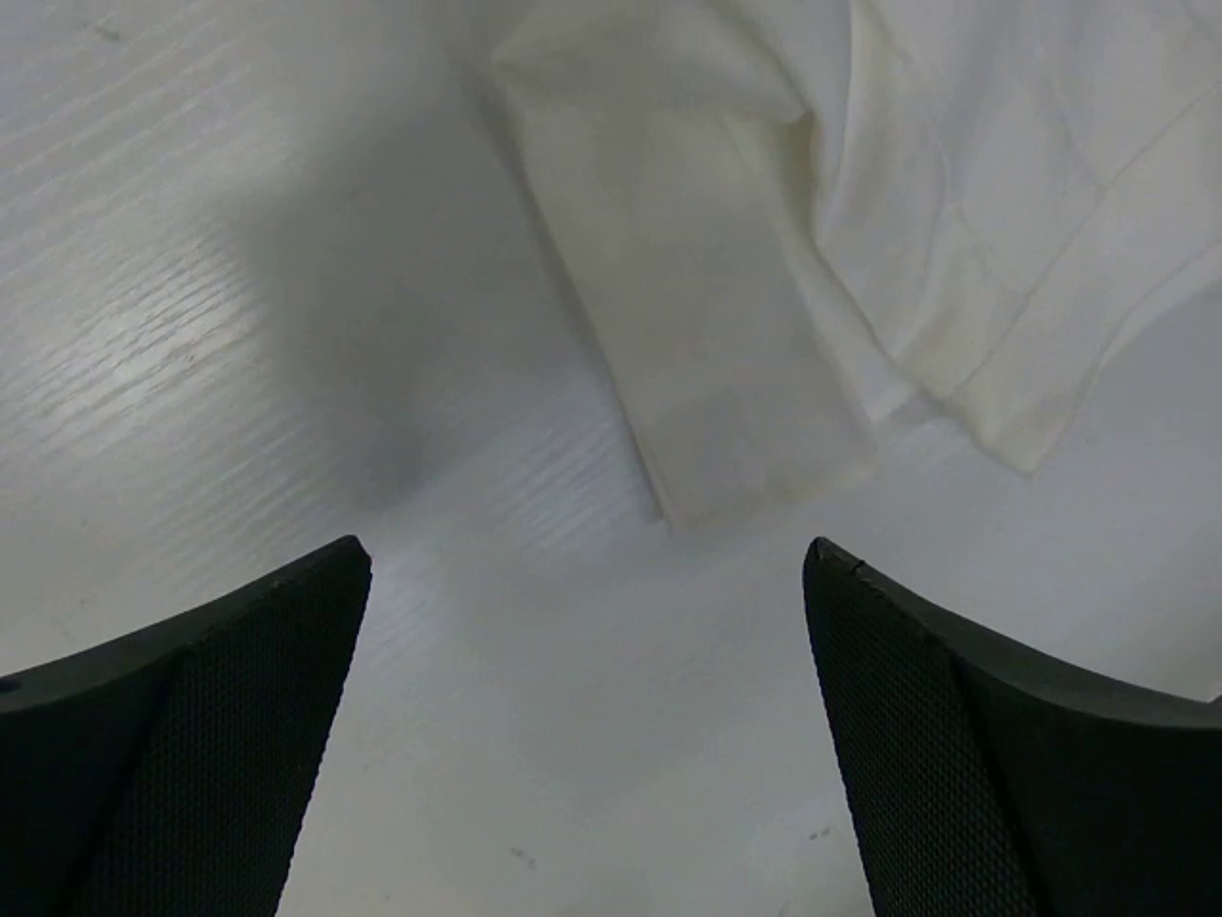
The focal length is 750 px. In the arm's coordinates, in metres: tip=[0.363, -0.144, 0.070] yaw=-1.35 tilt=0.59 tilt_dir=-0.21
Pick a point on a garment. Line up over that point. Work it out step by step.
Garment: pixel (825, 211)
Going straight down, the gripper lands at: (533, 459)
Offset right in the picture ~ 0.079 m
Offset up in the picture ~ 0.062 m
Picture right, in the arm's axes = (cos(yaw), sin(yaw)) = (cos(-1.35), sin(-1.35)) = (0.219, -0.976)
Picture up, in the arm's axes = (-sin(yaw), cos(yaw)) = (0.976, 0.219)
Move = offset right * picture right + offset up * picture up = 0.079 * (0.219, -0.976) + 0.062 * (0.976, 0.219) = (0.078, -0.064) m
New position = tip + move = (0.363, -0.144) + (0.078, -0.064) = (0.441, -0.208) m
Distance to move = sqrt(0.078**2 + (-0.064)**2) = 0.101 m
Lined up already (within 0.02 m)? 0.101 >= 0.02, so no
